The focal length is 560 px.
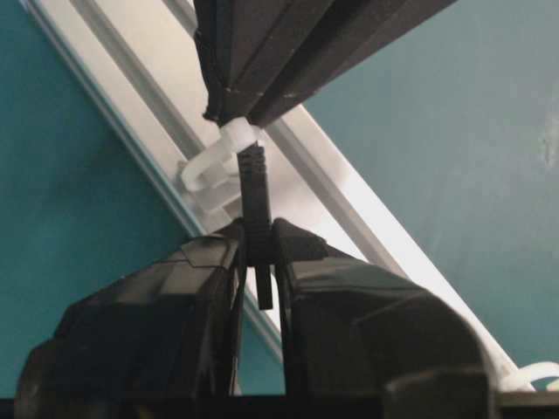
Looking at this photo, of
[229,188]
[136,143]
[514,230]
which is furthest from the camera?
[514,230]

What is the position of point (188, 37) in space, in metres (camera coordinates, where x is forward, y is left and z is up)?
(0.210, 0.031, 0.064)

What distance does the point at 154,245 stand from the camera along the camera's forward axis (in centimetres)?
21.0

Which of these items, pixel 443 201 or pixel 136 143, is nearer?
pixel 136 143

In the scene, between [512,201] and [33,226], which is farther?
[512,201]

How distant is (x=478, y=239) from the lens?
0.227 meters

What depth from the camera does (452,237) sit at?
226 mm

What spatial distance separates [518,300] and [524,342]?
0.016m

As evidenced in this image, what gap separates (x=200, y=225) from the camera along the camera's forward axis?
0.604ft

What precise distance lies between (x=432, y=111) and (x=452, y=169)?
0.028m

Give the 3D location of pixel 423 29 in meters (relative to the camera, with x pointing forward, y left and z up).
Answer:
(0.257, -0.071, 0.082)

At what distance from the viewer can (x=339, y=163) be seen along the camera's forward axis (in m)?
0.200

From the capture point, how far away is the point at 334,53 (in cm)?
10.5

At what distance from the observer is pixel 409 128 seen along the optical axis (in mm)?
239

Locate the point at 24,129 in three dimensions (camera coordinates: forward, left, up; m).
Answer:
(0.221, 0.097, 0.031)

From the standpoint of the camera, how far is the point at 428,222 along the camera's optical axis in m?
0.227

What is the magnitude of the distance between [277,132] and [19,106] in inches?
4.20

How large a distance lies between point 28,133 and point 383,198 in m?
0.145

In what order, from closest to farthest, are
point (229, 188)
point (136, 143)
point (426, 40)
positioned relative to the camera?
1. point (229, 188)
2. point (136, 143)
3. point (426, 40)

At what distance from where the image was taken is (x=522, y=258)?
0.226 m

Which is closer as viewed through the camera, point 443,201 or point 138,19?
point 138,19

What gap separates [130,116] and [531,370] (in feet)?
0.496

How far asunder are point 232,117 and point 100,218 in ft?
0.276
